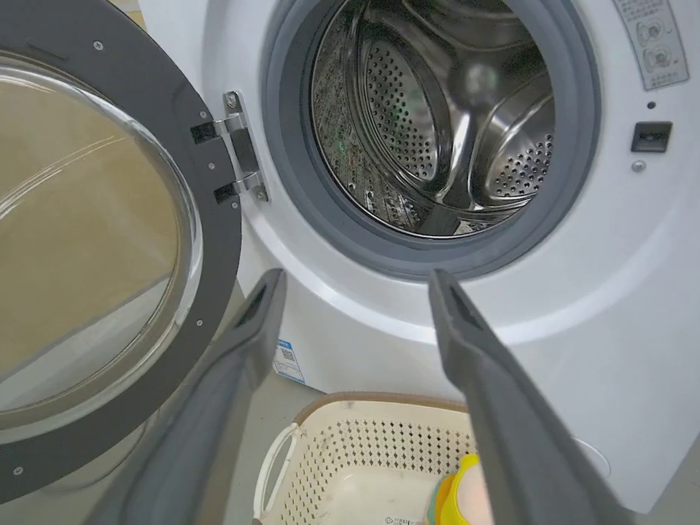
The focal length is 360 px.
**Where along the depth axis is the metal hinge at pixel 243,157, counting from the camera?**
about 45.3 centimetres

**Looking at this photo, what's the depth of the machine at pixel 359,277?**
about 47.7 centimetres

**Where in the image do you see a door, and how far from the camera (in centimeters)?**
214,240, 44.6 centimetres

